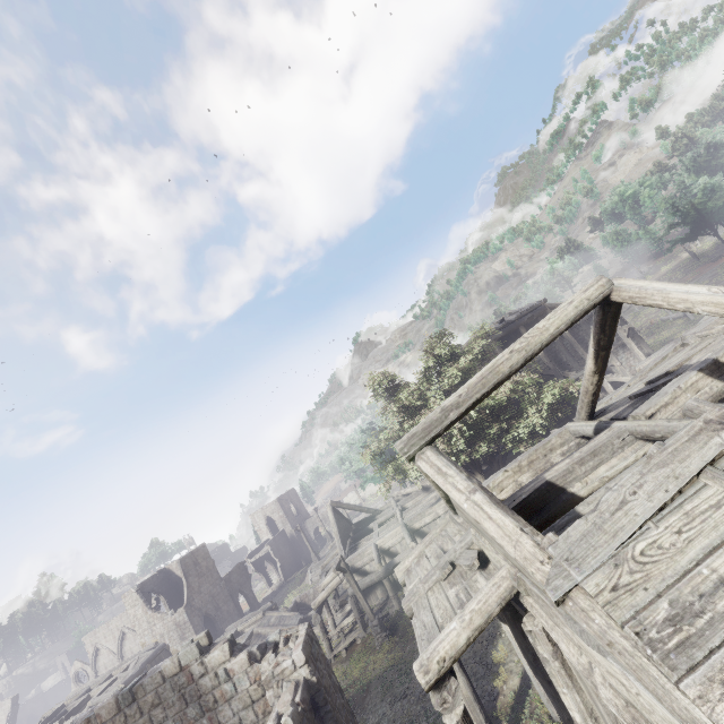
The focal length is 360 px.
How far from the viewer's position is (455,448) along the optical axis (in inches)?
682

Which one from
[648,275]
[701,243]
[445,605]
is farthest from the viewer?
[648,275]

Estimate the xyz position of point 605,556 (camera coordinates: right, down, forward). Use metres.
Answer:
(2.47, 1.97, 3.67)

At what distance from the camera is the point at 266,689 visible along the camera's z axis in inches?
378

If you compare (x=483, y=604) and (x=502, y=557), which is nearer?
(x=483, y=604)

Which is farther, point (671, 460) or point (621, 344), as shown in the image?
point (621, 344)

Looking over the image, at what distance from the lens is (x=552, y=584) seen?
3.75m

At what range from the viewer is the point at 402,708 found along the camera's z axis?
14.2 metres

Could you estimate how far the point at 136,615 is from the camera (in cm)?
3547

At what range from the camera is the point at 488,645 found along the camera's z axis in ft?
46.4

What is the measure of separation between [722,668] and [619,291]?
18.6ft

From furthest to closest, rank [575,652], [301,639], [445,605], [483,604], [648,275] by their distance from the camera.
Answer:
[648,275] → [301,639] → [445,605] → [483,604] → [575,652]

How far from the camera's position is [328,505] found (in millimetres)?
28375

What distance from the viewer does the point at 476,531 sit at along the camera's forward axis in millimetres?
8219

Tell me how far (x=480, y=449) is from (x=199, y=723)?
14.0 metres

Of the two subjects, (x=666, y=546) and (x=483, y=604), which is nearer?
(x=666, y=546)

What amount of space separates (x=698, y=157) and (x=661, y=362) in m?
86.1

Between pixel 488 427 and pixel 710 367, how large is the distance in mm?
10775

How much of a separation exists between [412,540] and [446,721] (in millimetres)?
16239

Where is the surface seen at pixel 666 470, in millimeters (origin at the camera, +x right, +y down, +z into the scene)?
(3342, 1184, 3969)

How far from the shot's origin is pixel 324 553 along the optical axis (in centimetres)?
4428

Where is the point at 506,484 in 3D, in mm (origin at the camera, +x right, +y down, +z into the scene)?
(4249, 3616, 10664)

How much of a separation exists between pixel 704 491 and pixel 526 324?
2351 cm
